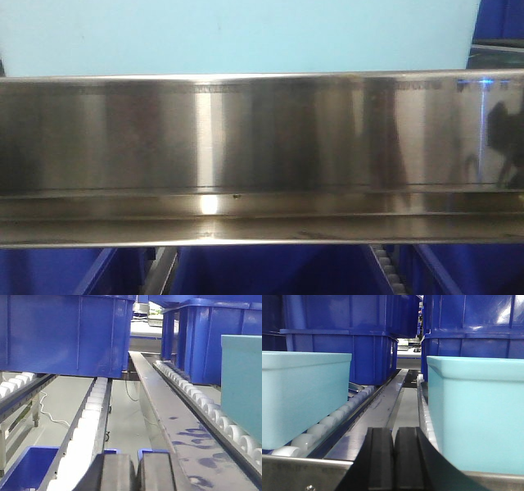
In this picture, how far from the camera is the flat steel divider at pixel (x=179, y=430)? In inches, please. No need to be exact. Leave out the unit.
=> 14
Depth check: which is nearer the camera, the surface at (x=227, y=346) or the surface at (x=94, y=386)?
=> surface at (x=227, y=346)
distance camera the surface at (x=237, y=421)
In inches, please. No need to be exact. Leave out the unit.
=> 15
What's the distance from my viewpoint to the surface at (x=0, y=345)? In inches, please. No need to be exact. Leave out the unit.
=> 24
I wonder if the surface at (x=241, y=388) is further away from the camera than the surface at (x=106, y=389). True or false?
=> false
